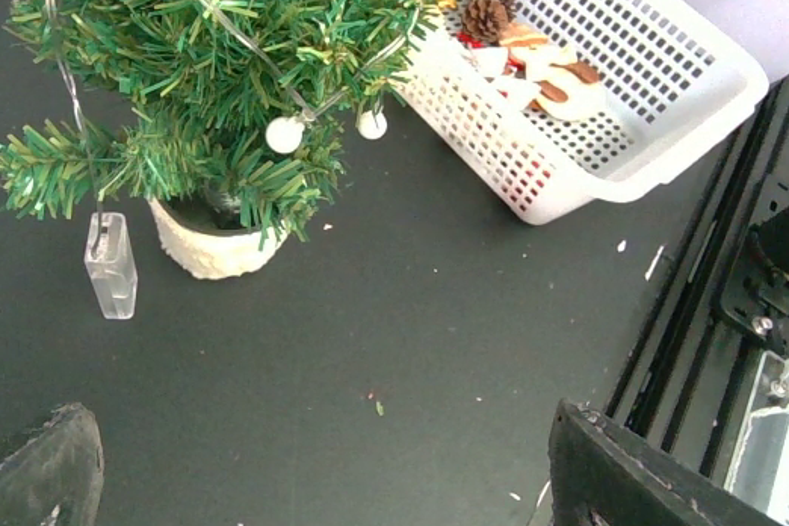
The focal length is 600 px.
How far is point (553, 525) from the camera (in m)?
0.370
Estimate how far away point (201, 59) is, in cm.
21.2
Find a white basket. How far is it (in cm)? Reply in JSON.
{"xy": [680, 85], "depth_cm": 53.8}
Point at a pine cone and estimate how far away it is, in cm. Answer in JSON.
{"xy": [485, 17], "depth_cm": 57.7}
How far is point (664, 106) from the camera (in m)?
0.553
